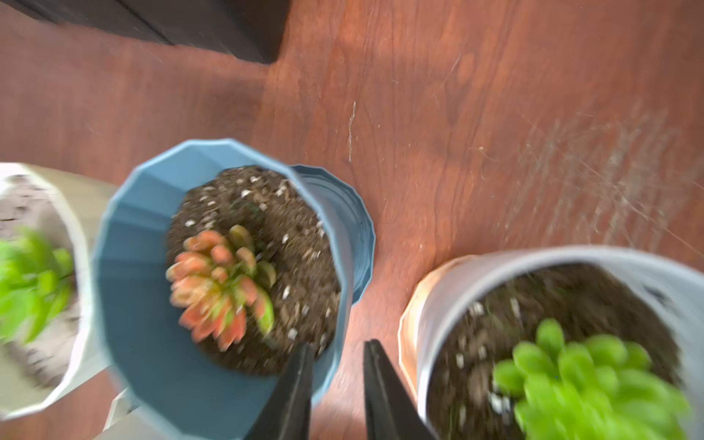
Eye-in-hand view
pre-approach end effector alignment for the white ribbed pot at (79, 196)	Left by 149mm, up by 35mm
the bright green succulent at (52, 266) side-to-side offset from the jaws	Left by 193mm
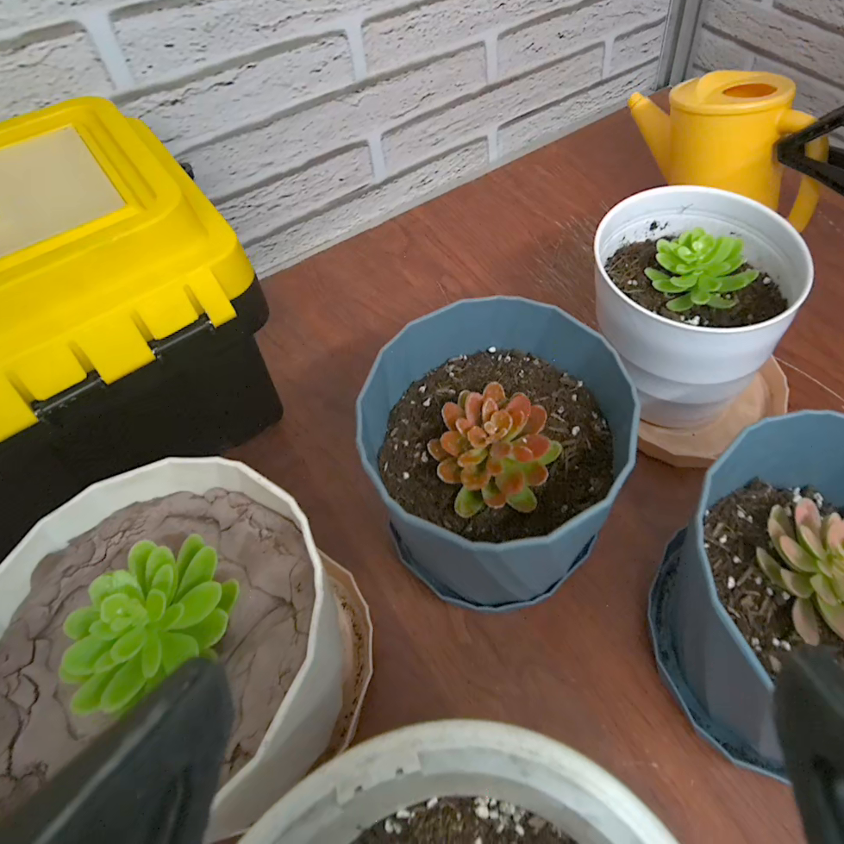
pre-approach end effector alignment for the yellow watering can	Right by 158mm, up by 36mm
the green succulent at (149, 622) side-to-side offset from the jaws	Left by 142mm
